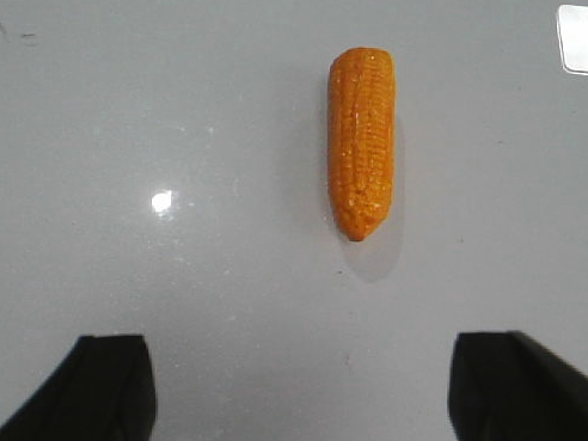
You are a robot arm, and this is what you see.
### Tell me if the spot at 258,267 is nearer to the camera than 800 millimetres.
Yes.

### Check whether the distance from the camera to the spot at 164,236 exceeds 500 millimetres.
No.

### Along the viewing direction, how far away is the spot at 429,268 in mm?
Roughly 355 millimetres.

